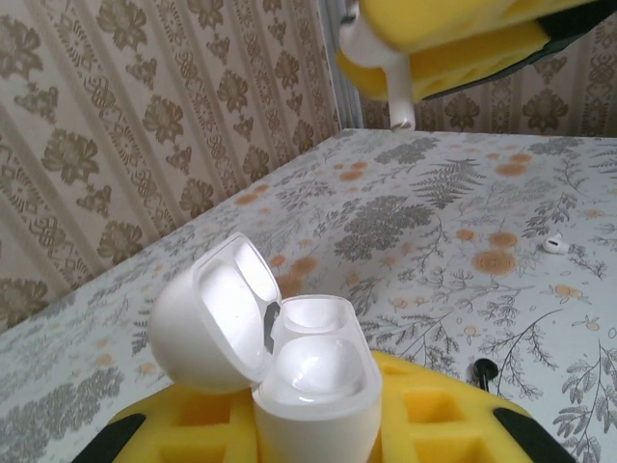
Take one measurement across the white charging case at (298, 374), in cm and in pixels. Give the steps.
True size ≈ 3.8 cm
Edge pixels: (184, 270), (373, 443)
Size in the image = sqrt((373 - 184)^2 + (443 - 270)^2) = 256 px
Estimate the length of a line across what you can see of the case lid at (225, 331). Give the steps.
True size ≈ 2.1 cm
Edge pixels: (181, 272), (262, 379)
Size in the image = sqrt((262 - 181)^2 + (379 - 272)^2) = 134 px
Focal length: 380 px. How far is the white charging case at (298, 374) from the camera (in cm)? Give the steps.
Depth = focal length * true size / size in the image = 380 * 3.8 / 256 = 5.6 cm
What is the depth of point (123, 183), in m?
0.540
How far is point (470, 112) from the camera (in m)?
0.711
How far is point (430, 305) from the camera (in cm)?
34.4
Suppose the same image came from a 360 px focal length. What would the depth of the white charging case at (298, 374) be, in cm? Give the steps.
Depth = focal length * true size / size in the image = 360 * 3.8 / 256 = 5.3 cm
